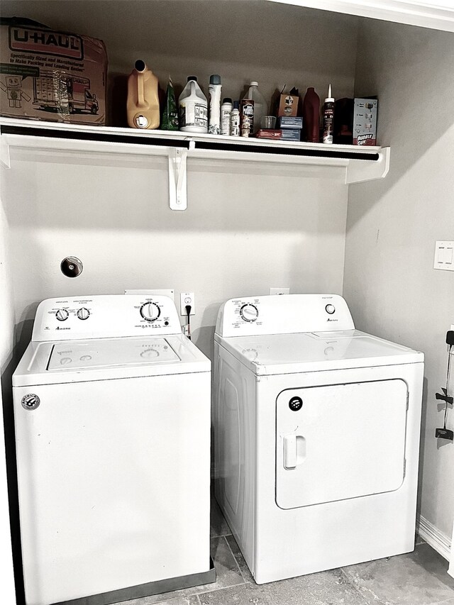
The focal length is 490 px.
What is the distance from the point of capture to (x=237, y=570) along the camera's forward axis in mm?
1938

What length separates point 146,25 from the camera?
2266 mm

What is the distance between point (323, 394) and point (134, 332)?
879 mm

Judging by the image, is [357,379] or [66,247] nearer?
[357,379]

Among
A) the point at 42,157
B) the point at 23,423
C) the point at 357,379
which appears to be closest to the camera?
the point at 23,423

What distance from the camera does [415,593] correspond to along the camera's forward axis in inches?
71.5

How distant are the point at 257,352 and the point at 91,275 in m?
0.92

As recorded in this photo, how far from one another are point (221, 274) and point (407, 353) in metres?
1.01

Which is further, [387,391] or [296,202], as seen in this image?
[296,202]

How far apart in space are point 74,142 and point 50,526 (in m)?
1.44

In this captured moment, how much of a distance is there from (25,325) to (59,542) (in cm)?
100

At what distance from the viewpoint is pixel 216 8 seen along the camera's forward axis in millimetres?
2332

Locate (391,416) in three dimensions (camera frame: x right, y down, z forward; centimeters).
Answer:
(64, 44, 192)

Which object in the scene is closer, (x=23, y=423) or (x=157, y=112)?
(x=23, y=423)

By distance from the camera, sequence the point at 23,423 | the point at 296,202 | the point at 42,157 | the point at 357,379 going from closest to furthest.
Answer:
the point at 23,423
the point at 357,379
the point at 42,157
the point at 296,202

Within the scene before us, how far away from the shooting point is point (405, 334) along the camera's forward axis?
2.22 meters

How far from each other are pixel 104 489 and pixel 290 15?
2.31m

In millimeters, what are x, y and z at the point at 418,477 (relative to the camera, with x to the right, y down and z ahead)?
(826, 757, 2131)

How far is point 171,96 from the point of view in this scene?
6.86 ft

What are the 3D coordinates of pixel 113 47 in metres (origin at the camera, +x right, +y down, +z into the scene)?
(-0.51, -1.15, 2.23)

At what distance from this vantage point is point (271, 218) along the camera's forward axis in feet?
8.43

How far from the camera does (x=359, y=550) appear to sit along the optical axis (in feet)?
6.40

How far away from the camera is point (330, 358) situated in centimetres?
187
